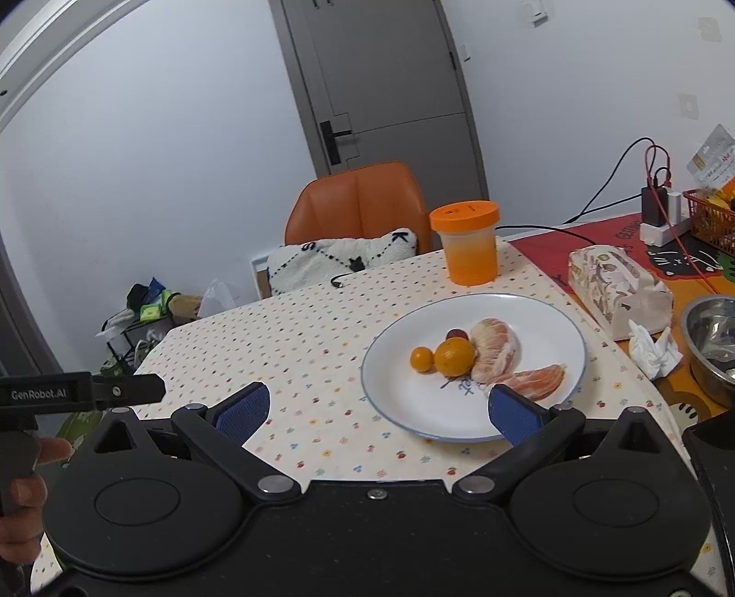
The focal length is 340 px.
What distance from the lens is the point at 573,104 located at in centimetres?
80.4

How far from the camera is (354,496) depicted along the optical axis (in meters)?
0.055

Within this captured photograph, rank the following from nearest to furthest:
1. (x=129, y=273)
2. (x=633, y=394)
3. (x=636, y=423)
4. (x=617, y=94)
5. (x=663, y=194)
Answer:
1. (x=636, y=423)
2. (x=633, y=394)
3. (x=663, y=194)
4. (x=617, y=94)
5. (x=129, y=273)

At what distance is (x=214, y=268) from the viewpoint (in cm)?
180.3

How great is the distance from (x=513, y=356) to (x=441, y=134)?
162.6cm

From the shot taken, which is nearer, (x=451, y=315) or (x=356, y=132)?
(x=451, y=315)

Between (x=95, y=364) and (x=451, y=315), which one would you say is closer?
(x=451, y=315)

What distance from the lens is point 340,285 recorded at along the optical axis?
609 millimetres

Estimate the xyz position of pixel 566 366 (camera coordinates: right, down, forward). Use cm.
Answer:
(16.2, 5.4, 26.1)

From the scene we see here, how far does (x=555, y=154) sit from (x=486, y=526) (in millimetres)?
1290

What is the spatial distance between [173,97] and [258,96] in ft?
1.653

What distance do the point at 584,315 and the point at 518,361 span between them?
113 millimetres

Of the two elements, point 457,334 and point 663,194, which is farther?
point 663,194

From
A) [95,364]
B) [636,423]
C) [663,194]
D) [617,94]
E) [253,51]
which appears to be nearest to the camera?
[636,423]

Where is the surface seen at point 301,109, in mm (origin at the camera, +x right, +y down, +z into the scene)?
(-384, -978, 1501)

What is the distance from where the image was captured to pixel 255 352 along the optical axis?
0.473 meters

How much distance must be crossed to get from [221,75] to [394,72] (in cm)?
90.7

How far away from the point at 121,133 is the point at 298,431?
2.071 metres

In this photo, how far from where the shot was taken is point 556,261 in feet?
1.599

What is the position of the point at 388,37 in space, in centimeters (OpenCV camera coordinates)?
(5.6, -136.8, 137.3)

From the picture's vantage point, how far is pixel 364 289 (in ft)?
1.863

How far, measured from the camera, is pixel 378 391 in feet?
0.972

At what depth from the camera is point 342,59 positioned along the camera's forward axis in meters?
1.406
